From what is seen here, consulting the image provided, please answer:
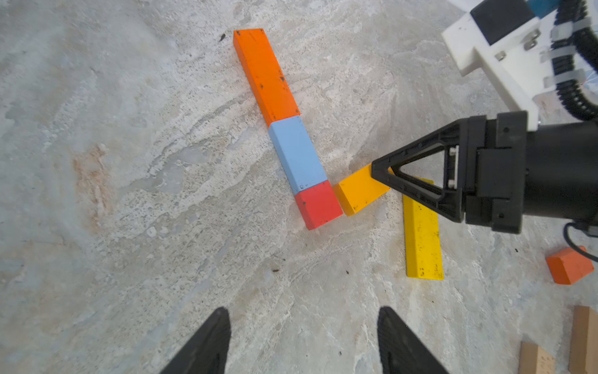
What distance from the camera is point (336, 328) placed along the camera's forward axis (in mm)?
188

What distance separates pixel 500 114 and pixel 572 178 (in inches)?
2.00

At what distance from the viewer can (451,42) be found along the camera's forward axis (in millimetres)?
165

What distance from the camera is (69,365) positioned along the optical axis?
0.455ft

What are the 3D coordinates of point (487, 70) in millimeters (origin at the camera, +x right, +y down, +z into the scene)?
(130, -75, 159)

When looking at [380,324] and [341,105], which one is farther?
[341,105]

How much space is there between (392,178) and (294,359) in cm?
15.1

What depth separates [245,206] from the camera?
0.623ft

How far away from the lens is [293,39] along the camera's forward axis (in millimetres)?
249

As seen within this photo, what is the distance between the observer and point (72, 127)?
6.60 inches

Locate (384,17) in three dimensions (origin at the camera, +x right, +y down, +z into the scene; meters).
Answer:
(0.114, -0.212, 0.309)

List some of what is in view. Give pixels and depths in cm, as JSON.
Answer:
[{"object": "faint rust-coloured stain", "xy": [91, 181], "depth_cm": 16.3}]

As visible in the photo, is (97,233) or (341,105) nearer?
(97,233)

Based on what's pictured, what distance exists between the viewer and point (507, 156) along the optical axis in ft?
0.43

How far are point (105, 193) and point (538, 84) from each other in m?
0.29

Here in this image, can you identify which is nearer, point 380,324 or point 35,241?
point 380,324

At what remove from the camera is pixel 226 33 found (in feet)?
0.74
